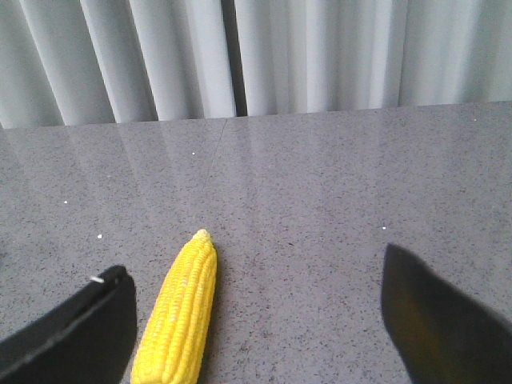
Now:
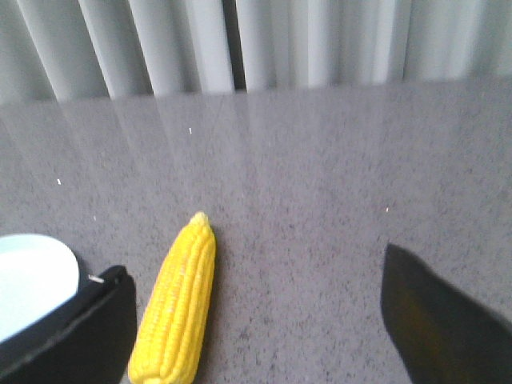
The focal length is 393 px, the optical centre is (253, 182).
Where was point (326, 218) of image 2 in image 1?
[324, 235]
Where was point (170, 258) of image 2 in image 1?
[172, 271]
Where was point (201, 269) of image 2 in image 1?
[202, 281]
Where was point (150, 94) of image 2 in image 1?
[155, 120]
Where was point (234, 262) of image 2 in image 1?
[235, 278]
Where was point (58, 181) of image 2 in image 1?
[65, 202]
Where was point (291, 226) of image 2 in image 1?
[290, 243]
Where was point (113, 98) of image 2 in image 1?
[119, 123]
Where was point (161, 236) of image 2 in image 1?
[163, 253]
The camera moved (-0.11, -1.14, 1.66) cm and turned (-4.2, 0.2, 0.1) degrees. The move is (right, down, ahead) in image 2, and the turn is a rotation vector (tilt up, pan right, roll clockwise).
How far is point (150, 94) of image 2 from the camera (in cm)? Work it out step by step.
In image 1: (155, 120)
Lens distortion: small
With the camera's turn undone = (155, 120) rotated by (4.2, -0.2, -0.1) degrees = (152, 90)
Parallax in y = 90 − 94 = -4 px, too small to triangulate
Estimated depth ≈ 77.5 cm
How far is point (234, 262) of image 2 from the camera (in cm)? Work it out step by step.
In image 1: (235, 278)
Lens distortion: small
With the camera's turn undone = (235, 278) rotated by (4.2, -0.2, -0.1) degrees = (234, 248)
Parallax in y = 248 − 262 = -14 px
Pixels from centre = 248 − 182 = 66 px
Depth = (focal length × move down − pixels from centre × move ahead) / parallax = (393 × (-1.14) − 66 × 1.66) / (-14) = (-448.02 − 109.56) / (-14) = -557.58 / (-14) = 39.8 cm
